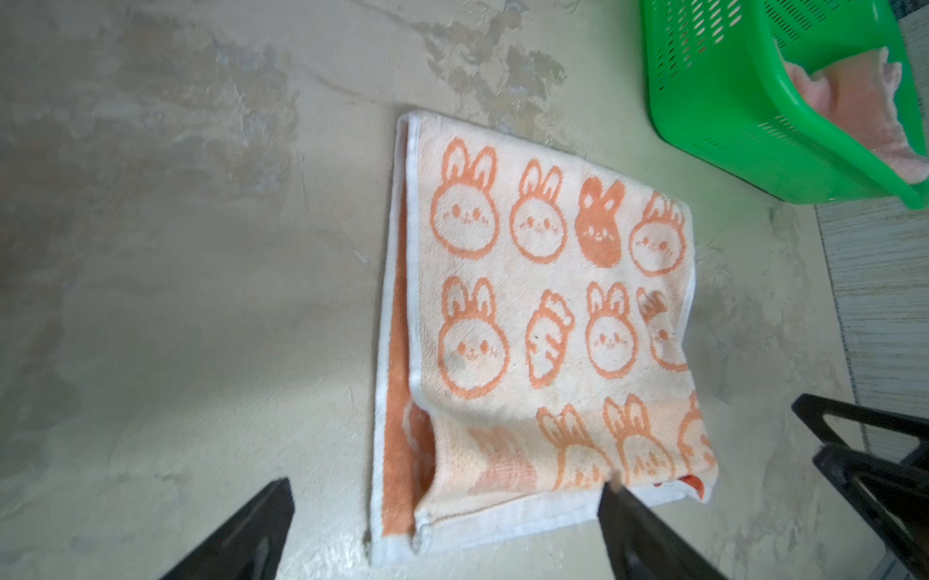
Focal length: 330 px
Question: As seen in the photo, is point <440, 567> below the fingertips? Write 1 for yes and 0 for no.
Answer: 1.

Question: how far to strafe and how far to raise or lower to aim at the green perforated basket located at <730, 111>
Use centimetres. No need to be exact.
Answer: Move 23 cm to the right and 8 cm up to align with the green perforated basket.

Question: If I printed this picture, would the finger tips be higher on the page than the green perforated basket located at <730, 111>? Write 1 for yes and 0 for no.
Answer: 0.

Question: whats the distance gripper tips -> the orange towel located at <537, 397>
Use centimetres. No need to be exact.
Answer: 14 cm from the fingertips.

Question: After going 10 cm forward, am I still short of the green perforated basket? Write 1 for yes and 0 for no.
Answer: 1

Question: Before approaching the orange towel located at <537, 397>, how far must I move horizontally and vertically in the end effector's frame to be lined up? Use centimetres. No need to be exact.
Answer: The sideways and vertical offset from the gripper's axis to the orange towel located at <537, 397> is 6 cm to the right and 7 cm down.

